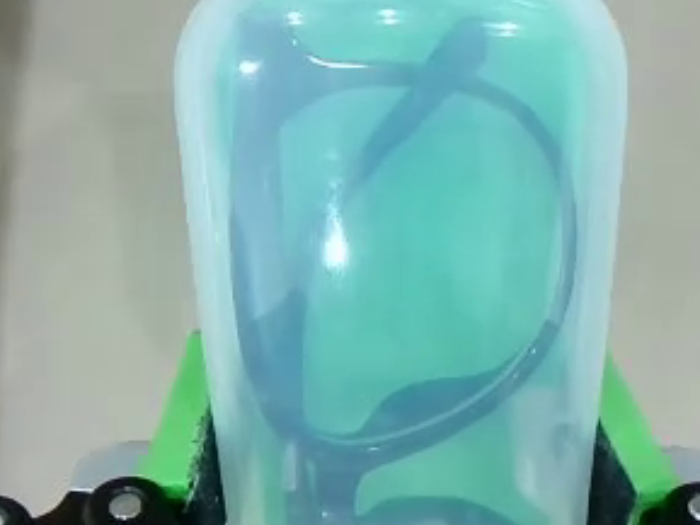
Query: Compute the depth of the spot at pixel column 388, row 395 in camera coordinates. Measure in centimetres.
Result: 11.6
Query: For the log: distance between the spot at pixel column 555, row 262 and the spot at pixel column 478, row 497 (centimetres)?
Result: 3.6
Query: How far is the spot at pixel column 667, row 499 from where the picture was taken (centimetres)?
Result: 10.2
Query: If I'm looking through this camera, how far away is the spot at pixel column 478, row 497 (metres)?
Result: 0.120
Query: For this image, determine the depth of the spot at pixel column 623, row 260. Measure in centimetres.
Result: 21.1
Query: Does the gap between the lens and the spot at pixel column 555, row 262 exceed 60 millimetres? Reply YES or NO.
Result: YES
